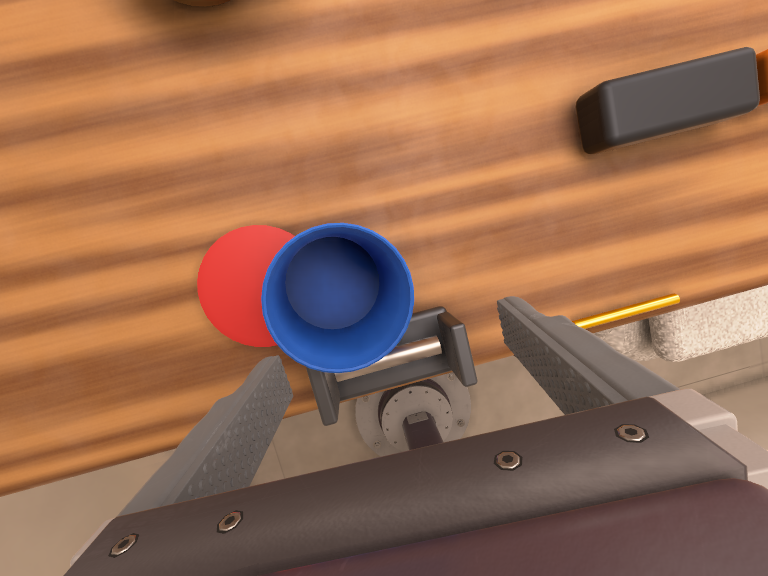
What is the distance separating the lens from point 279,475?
1159 millimetres

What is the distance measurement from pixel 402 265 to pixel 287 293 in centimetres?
11.8

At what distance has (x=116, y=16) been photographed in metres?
0.28

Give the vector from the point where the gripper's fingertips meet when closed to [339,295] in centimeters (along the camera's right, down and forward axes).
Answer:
(-4.2, -2.5, 12.8)

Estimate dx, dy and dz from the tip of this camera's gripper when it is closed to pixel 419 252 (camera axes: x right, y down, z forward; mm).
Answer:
(27, -62, 135)

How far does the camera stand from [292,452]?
45.37 inches

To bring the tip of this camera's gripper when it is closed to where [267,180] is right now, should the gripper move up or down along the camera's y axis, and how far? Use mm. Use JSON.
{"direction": "up", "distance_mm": 120}

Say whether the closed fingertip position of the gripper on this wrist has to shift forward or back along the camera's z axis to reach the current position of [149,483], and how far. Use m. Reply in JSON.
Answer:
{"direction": "back", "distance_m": 0.080}

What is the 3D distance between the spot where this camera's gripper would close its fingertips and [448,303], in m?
0.15

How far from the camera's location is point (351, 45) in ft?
0.96

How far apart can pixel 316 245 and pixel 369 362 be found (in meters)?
0.12

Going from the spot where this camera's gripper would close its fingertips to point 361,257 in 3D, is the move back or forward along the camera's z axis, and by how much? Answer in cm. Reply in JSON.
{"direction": "forward", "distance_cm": 12.7}

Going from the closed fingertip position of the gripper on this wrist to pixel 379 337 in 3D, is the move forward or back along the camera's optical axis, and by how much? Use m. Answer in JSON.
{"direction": "forward", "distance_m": 0.070}

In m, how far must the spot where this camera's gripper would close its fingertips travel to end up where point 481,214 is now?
0.18

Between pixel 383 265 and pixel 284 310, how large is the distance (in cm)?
8.1

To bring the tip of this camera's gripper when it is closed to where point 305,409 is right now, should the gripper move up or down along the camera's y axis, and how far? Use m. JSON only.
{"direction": "down", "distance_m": 0.080}

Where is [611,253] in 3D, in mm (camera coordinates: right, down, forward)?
(208, -32, 332)

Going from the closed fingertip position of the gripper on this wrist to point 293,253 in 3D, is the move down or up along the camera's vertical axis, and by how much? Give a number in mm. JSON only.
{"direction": "up", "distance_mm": 55}

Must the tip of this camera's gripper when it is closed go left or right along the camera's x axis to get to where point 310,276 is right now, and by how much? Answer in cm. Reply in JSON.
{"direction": "left", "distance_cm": 6.5}

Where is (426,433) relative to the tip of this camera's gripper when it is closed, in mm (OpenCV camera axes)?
(105, 343, 752)
